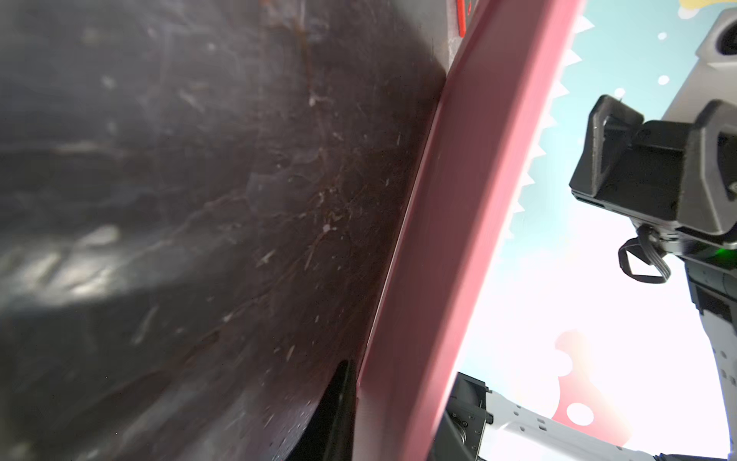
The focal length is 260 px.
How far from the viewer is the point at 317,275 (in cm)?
12.2

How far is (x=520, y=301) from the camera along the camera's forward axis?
62.6cm

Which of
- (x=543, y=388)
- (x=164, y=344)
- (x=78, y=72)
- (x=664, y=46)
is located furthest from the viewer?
(x=543, y=388)

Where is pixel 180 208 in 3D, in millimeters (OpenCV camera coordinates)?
(-39, -3, 53)

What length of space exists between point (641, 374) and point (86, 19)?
878 millimetres

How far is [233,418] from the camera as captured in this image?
0.098 metres

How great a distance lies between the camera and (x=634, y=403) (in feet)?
1.850

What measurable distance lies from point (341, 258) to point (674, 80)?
29.55 inches

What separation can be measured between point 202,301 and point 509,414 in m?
0.417

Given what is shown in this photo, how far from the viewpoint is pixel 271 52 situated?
6.0 cm

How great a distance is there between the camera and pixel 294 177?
83 mm

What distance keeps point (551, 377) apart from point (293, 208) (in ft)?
2.565

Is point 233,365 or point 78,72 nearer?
point 78,72

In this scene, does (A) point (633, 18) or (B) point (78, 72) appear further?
(A) point (633, 18)

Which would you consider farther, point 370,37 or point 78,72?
point 370,37

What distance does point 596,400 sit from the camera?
0.587m

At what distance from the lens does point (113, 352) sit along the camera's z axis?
0.168 ft

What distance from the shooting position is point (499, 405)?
352 mm

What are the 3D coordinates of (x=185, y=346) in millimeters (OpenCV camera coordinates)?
(-48, 29, 67)

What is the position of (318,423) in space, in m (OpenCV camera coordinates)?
(-0.014, 0.050, 0.069)

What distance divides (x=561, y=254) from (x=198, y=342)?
0.705 meters

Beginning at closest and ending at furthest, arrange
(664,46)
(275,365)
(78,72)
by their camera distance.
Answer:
(78,72) → (275,365) → (664,46)

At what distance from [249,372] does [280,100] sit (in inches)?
3.58
